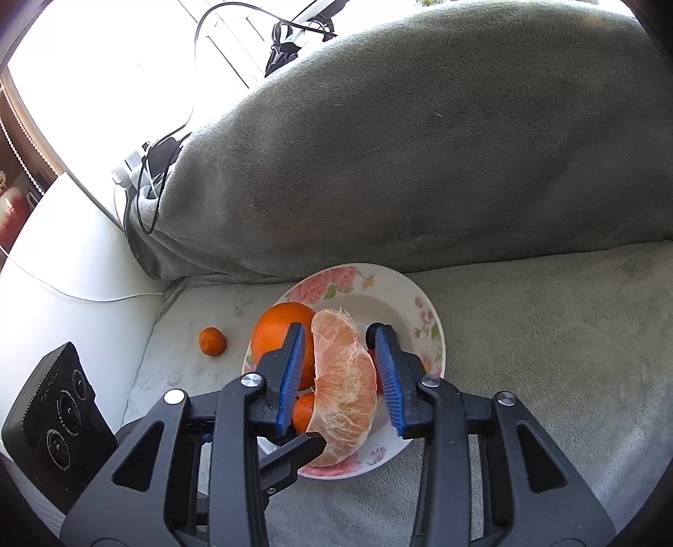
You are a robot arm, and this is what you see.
Estimate the camera's range to the blanket @ column 420, row 168.

Its depth is about 0.146 meters.

Which is nearer to us in this shot, point column 401, row 454 or point column 413, row 97?

Should be point column 413, row 97.

Could you check which is nearer to the camera, point column 374, row 439 or point column 386, row 288?

That would be point column 374, row 439.

does point column 324, row 425 sit further than 0.2 meters away from the lens

No.

Tell me how far into the scene point column 234, row 78 sits, measured from the camera.

Its depth is about 0.709 meters.

If I'm looking through this camera, how far away is point column 545, row 221?

It's 0.142 meters away.

For the log: distance between point column 401, row 454 and the blanket @ column 420, row 168?

Roughly 0.190 meters in a straight line.

